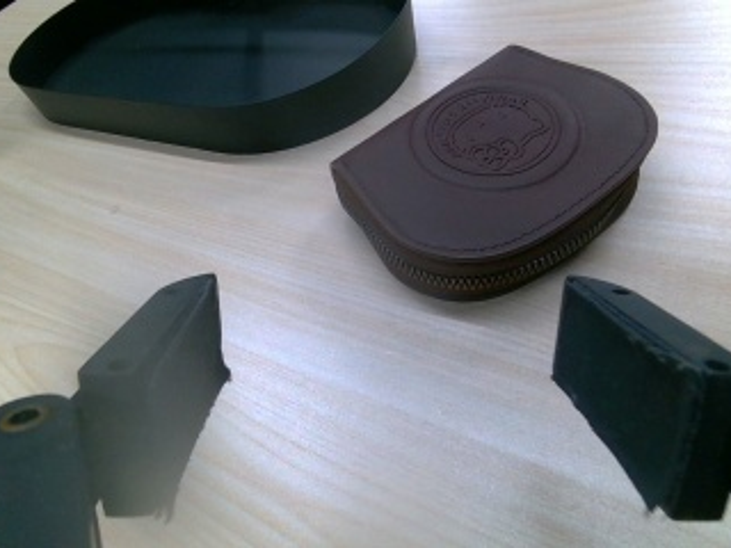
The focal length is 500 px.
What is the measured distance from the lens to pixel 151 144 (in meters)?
0.28

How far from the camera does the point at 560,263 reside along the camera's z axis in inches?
6.94

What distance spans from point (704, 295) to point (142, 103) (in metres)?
0.26

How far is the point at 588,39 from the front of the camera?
254mm

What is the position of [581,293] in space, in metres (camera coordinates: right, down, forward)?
(0.039, 0.003, 0.091)

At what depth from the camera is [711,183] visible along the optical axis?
0.608ft

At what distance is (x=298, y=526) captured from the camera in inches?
5.57

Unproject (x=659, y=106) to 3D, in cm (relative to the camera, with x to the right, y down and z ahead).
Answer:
(12.5, -7.2, 21.6)

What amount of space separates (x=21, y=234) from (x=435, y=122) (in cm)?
22.2

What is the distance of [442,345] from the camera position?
16.7cm

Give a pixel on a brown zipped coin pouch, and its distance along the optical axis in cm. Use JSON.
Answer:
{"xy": [503, 165], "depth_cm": 17.5}

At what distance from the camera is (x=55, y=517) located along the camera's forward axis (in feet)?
0.15

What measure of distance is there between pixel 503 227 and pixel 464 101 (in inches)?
2.59

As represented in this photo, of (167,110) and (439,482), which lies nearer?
(439,482)

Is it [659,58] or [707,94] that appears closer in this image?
[707,94]

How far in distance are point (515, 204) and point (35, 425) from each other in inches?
5.68

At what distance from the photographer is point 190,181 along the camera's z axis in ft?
0.82

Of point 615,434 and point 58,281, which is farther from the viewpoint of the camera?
point 58,281
